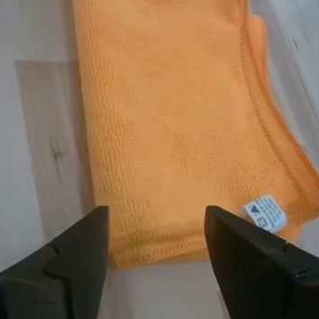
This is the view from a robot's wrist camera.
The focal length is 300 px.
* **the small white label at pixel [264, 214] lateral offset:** 68 mm right
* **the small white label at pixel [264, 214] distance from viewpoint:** 172 mm
